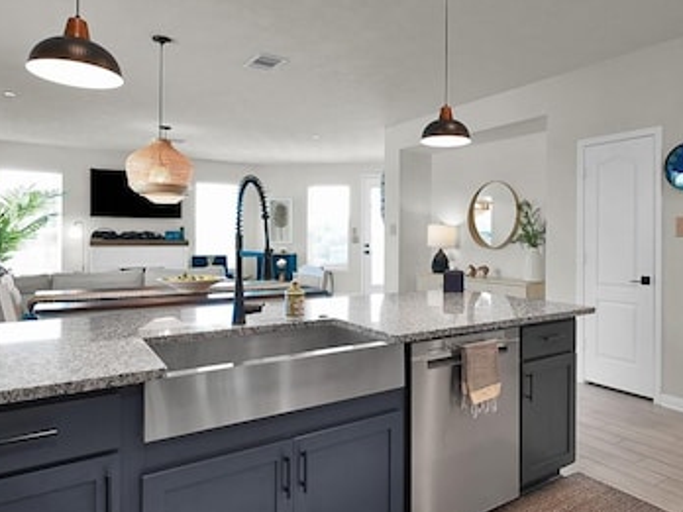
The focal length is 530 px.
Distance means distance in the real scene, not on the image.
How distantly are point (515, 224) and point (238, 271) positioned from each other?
440 cm

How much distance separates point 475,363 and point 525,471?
2.38 feet

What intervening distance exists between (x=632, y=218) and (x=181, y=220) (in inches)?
313

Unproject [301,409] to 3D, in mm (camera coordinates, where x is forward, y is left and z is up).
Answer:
(1877, 120, -520)

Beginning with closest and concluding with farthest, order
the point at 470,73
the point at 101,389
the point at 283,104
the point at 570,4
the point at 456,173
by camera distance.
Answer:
the point at 101,389 < the point at 570,4 < the point at 470,73 < the point at 283,104 < the point at 456,173

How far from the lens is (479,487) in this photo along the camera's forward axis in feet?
7.64

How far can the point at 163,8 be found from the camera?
3455mm

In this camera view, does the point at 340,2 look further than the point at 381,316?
Yes

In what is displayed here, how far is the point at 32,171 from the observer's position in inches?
358

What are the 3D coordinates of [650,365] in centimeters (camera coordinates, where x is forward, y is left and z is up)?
(376, -234, -83)

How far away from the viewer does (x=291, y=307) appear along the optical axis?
254 centimetres

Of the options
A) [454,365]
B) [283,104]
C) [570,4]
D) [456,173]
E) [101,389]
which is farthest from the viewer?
[456,173]

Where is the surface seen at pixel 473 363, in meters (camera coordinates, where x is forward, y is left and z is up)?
(2.19, -0.57, -0.45)

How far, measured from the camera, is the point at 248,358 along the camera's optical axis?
7.89 feet

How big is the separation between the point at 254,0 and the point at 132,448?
8.76ft

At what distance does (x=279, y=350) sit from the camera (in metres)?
2.49

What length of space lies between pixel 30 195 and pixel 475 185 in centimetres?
669

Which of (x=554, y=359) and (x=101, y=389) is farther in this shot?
(x=554, y=359)

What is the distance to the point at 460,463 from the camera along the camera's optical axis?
2.26 meters

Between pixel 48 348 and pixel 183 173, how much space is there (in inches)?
100

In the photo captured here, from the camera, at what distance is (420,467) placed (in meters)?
2.17

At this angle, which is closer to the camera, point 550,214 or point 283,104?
point 550,214

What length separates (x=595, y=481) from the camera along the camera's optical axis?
2654 mm
